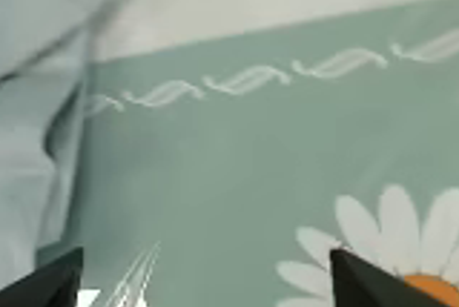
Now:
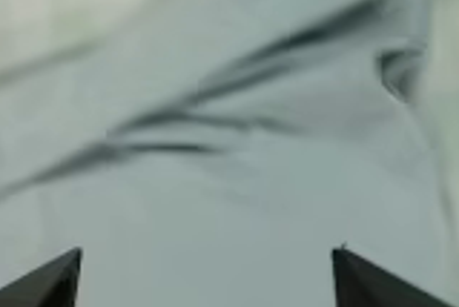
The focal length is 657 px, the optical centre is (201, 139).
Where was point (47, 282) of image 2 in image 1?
on the gripper
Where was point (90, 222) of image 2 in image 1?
out of view
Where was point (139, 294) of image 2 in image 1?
out of view
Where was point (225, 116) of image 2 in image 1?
out of view
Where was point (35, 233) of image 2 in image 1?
out of view
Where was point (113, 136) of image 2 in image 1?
out of view
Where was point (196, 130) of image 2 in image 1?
out of view
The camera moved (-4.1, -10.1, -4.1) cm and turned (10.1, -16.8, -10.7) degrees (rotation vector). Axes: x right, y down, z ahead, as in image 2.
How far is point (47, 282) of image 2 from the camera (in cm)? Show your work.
Match in image 1: it moves with the camera, so can't triangulate
Depth by eye: about 16.7 cm
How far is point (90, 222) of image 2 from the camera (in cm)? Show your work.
Match in image 1: out of view, so can't triangulate
Depth by eye: about 41.9 cm
